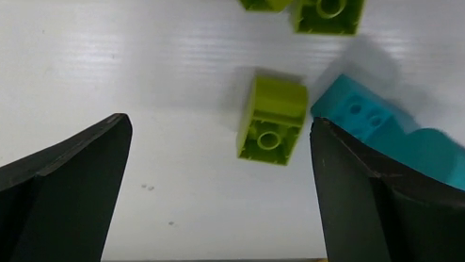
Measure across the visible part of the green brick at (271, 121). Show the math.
Physical size ~ 5.2 cm
Endpoints: (262, 161), (283, 77)
Size in the image = sqrt((283 - 262)**2 + (161 - 77)**2) = 87 px
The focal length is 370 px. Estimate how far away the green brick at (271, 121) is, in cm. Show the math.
Depth = focal length * physical size / size in the image = 370 * 5.2 / 87 = 22.1 cm
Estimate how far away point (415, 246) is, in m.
0.062
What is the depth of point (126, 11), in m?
0.197
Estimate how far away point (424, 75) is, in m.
0.222
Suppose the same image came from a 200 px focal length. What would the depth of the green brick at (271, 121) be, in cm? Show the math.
Depth = focal length * physical size / size in the image = 200 * 5.2 / 87 = 12.0 cm
